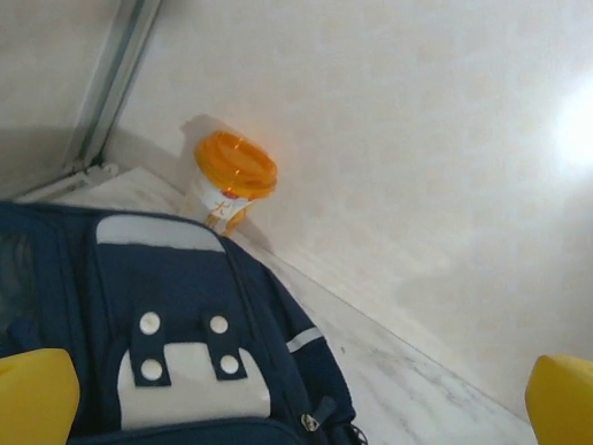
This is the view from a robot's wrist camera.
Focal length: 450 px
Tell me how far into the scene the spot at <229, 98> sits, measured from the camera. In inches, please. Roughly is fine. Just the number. 21
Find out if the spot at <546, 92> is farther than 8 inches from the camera yes
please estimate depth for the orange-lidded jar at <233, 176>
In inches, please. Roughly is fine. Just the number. 18
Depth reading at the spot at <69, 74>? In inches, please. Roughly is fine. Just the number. 18
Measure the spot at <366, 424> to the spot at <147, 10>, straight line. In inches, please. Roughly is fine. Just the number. 19
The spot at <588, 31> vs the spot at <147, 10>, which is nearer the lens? spot at <588, 31>
